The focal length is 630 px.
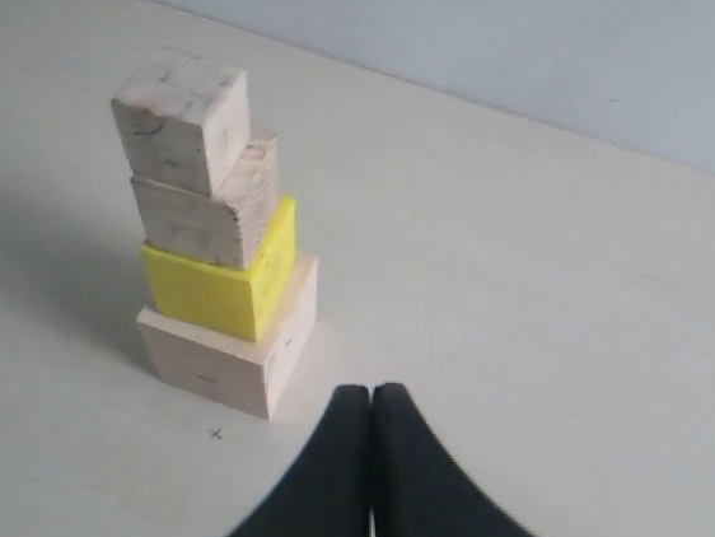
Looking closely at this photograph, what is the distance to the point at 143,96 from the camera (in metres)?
0.246

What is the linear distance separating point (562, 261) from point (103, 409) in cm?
35.0

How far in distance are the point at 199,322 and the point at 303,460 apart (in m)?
0.280

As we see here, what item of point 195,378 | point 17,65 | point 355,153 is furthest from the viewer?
point 17,65

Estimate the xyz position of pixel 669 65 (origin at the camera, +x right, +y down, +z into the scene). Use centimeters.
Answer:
(24.8, -16.1, 49.7)

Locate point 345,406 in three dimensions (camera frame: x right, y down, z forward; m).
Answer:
(-0.002, 0.023, 0.104)

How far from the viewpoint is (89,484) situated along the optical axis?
38.3 centimetres

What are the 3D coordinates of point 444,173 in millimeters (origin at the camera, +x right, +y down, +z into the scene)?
(76, -83, 546)

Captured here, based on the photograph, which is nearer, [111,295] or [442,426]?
[442,426]

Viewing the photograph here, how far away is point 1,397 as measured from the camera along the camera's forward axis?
1.353 ft

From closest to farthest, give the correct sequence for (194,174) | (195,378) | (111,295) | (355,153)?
(194,174), (195,378), (111,295), (355,153)

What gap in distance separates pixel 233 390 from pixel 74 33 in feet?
1.471

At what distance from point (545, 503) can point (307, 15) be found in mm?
473

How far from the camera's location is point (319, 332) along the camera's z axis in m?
0.448

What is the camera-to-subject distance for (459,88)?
0.595 metres

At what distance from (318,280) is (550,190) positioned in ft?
0.722

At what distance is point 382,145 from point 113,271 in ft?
0.820

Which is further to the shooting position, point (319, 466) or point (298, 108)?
point (298, 108)

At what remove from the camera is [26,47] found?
619 mm

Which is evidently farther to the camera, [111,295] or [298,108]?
[298,108]

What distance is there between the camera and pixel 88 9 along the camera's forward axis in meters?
0.660

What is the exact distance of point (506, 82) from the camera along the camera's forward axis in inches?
22.41

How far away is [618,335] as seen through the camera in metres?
0.458
